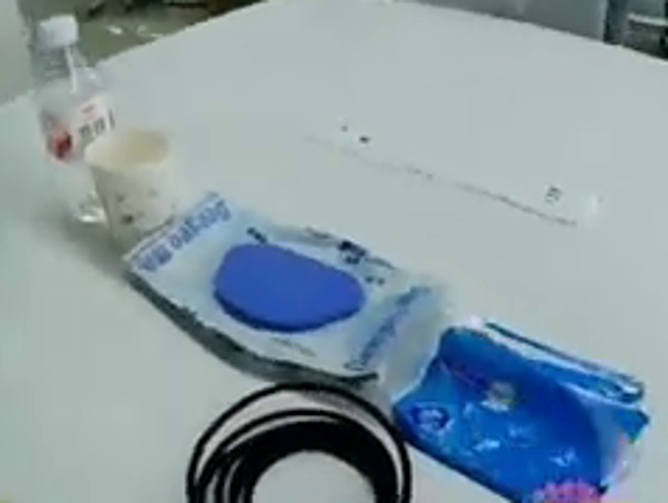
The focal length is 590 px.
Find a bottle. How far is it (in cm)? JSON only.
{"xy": [71, 88], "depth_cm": 43.0}
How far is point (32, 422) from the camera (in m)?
0.330
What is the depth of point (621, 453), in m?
0.252
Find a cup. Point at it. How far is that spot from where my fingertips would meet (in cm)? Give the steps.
Where the fingertips would meet: at (311, 492), depth ≈ 12.8 cm
Cup: at (127, 158), depth ≈ 44.8 cm
Forward = object depth − fingertip depth = 44.8 − 12.8 = 32.0 cm
Right of the fingertips ≈ -11.6 cm
Down from the fingertips ≈ -12.7 cm
Straight-line distance = √(forward² + right² + down²) = √(32.0² + (-11.6)² + (-12.7)²) = 36.3 cm
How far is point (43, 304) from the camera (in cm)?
42.0
